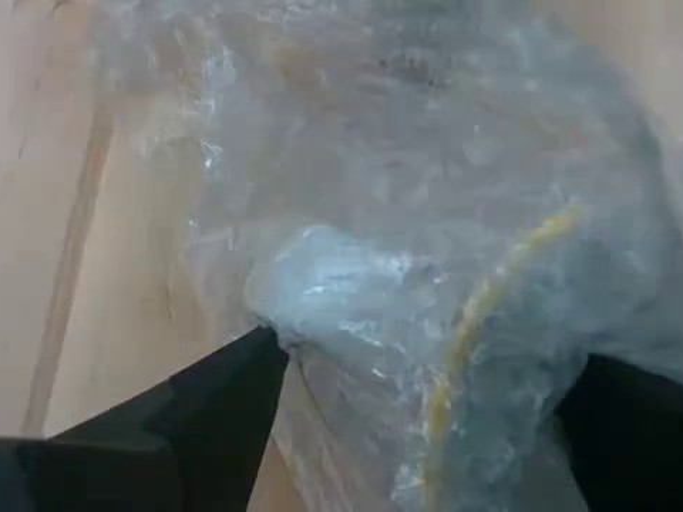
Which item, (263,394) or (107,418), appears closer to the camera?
(107,418)

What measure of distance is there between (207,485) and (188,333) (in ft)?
0.287

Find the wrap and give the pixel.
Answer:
(325,276)

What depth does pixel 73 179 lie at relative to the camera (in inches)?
6.24

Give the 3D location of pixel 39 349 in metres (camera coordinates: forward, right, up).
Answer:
(0.147, -0.095, -0.029)

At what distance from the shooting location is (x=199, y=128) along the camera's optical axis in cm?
16.0

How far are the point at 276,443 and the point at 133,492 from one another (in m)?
0.085

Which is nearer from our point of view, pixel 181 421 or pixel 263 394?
pixel 181 421

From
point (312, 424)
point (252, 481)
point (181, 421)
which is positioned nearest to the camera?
point (181, 421)

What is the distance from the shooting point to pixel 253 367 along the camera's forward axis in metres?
0.084

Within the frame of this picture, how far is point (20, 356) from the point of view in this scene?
0.146 m

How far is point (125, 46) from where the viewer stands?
0.166 meters

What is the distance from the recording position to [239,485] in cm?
7.9

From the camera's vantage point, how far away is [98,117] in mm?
163

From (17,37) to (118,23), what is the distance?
0.112 ft

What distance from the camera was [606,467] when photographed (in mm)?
76

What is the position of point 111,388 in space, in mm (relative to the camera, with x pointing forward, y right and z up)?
(146, -72, -42)

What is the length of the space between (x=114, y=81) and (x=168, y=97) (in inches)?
0.81
